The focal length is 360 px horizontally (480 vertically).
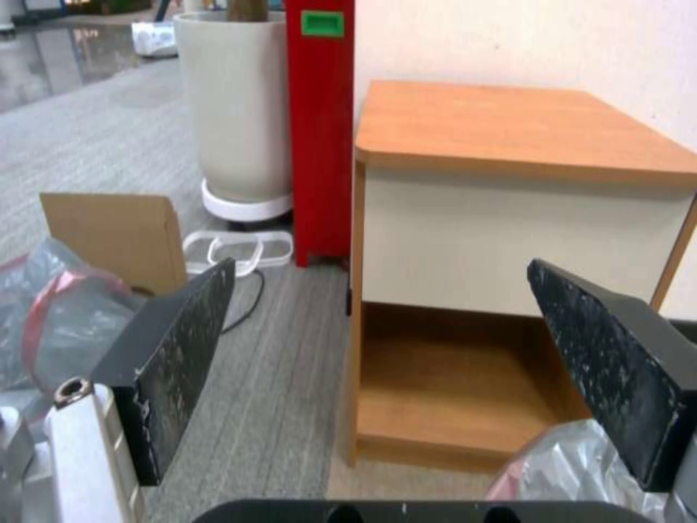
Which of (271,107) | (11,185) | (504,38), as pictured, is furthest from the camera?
(11,185)

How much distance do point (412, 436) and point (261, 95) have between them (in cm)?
76.4

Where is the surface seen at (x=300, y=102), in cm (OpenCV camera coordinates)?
(-12.2, -29.2, 87.4)

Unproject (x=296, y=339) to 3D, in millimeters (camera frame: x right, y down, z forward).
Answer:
(-126, 141, 842)

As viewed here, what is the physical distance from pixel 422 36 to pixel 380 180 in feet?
1.227

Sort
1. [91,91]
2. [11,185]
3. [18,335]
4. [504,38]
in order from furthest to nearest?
[91,91]
[11,185]
[504,38]
[18,335]

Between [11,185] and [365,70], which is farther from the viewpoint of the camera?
[11,185]

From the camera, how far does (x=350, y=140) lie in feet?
2.981

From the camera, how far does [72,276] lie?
0.515 m

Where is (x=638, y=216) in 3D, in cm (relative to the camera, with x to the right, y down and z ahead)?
(32.5, -3.7, 39.4)

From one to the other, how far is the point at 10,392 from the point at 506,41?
1.015 metres

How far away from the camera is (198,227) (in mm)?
1201

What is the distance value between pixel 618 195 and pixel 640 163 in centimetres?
3.1

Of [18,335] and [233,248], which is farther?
[233,248]

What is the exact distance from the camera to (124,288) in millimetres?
649

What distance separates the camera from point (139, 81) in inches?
109.14

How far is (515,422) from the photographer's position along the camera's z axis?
615 millimetres

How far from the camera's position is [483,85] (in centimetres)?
65.4

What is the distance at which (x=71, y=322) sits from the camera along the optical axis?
1.764ft

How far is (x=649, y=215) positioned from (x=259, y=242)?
939 millimetres

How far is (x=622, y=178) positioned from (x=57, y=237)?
1.117m

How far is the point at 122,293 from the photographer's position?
2.087ft
